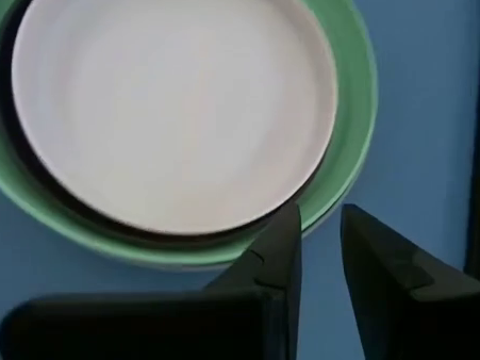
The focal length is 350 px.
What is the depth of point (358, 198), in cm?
27.1
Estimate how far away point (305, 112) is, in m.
0.237
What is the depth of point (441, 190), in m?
0.300
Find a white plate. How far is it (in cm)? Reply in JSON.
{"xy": [174, 71], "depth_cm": 22.8}
